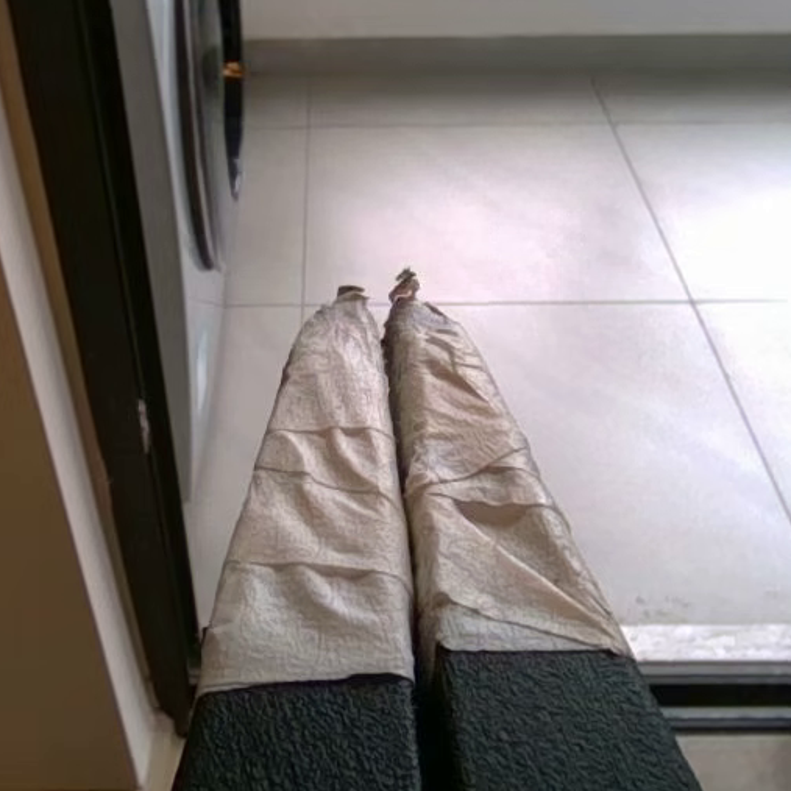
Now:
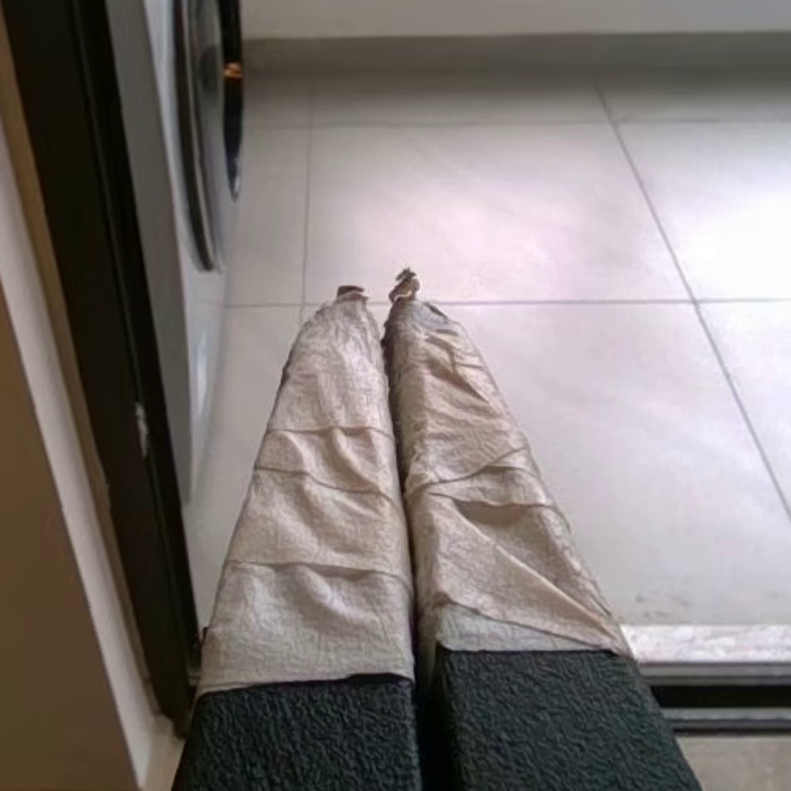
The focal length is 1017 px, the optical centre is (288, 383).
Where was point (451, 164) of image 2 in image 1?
[450, 165]
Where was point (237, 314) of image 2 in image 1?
[238, 314]
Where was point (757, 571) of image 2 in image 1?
[756, 571]
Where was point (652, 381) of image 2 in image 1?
[651, 381]
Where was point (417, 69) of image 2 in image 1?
[416, 70]
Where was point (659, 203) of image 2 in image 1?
[657, 205]
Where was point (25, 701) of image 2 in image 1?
[26, 699]
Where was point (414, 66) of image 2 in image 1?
[413, 67]
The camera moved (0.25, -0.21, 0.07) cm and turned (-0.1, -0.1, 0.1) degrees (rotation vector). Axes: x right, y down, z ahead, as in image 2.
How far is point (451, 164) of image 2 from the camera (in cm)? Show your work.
In image 1: (450, 165)
Lens distortion: small
Corrected for the turn = (450, 165) rotated by (0.1, 0.1, -0.1) degrees = (451, 163)
Parallax in y = 163 - 164 = -1 px, too small to triangulate
Depth ≈ 177.5 cm
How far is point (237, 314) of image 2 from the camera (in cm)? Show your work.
In image 1: (238, 314)
Lens distortion: small
Corrected for the turn = (238, 314) rotated by (0.1, 0.1, -0.1) degrees = (240, 312)
Parallax in x = 240 - 237 = 3 px, too small to triangulate
Depth ≈ 152.3 cm
